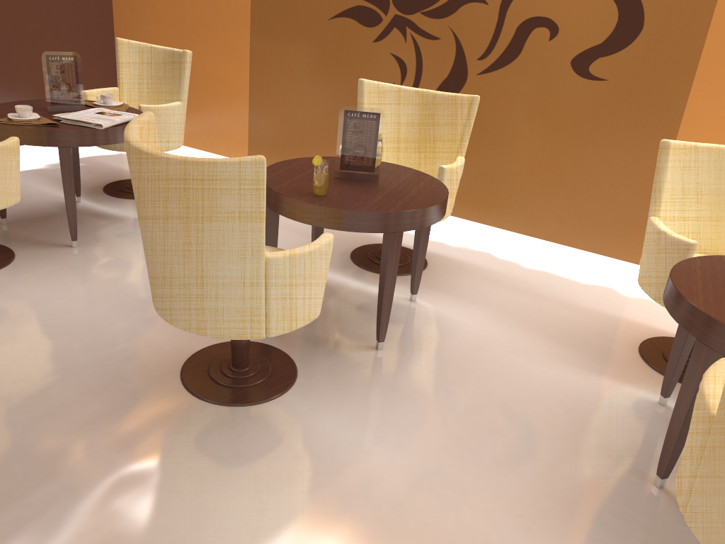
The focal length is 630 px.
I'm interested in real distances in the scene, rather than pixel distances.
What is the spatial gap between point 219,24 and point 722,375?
4.47 metres

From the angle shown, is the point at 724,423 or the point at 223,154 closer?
the point at 724,423

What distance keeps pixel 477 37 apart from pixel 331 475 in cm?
296

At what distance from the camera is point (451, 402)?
2.56 m

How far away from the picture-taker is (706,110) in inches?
136

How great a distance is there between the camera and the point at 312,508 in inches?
77.7

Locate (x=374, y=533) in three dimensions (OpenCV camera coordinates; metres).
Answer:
(0.04, 0.79, 1.91)

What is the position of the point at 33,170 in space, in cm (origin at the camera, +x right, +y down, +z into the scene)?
(-252, -78, 482)

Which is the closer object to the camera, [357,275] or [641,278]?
[641,278]

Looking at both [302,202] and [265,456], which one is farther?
[302,202]

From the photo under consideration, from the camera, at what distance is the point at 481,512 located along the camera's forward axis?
202cm

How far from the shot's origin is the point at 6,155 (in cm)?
301

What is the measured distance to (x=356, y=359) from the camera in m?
2.79

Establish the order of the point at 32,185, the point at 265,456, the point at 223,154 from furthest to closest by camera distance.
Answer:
1. the point at 223,154
2. the point at 32,185
3. the point at 265,456

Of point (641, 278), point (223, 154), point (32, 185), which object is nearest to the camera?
point (641, 278)

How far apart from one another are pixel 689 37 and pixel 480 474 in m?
2.68

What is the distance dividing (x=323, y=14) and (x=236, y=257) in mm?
3013

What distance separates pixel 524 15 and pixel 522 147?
0.79 metres

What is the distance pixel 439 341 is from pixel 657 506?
3.87 feet

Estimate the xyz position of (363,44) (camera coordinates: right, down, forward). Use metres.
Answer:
(0.01, -1.58, 4.36)

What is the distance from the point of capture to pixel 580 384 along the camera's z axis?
277cm

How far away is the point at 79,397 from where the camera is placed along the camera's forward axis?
2.37 metres

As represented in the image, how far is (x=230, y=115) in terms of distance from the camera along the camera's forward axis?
5.15m
